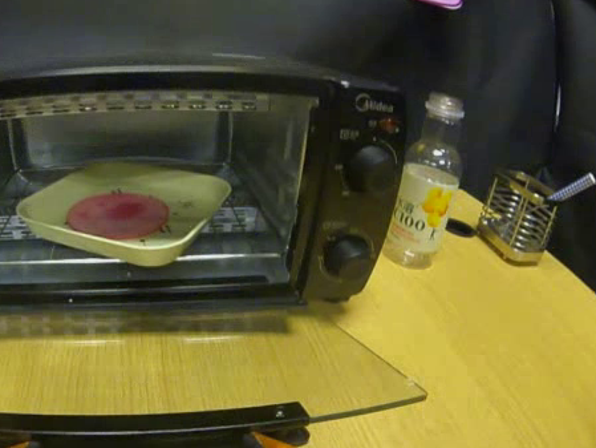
For this image, determine the depth of the spot at (347, 355). (Unit: cm) 28.7
For this image, determine the depth of the spot at (206, 330). (Unit: cm) 28.4
For this image, determine the depth of the spot at (64, 315). (Unit: cm) 26.5
For this image, determine the depth of the spot at (177, 253). (Unit: cm) 26.9
